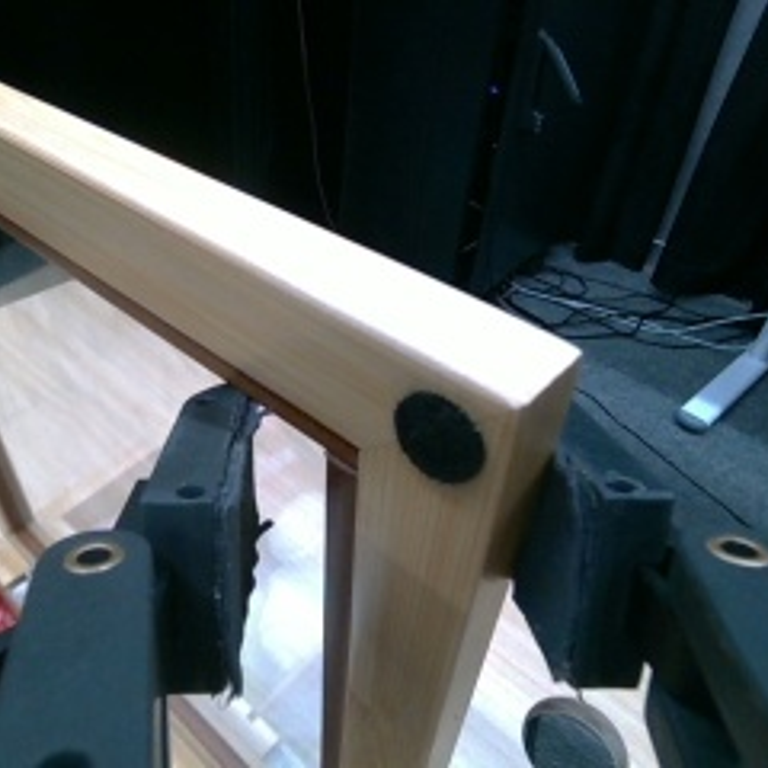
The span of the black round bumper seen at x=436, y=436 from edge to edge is 1cm.
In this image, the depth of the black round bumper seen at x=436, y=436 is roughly 7cm.
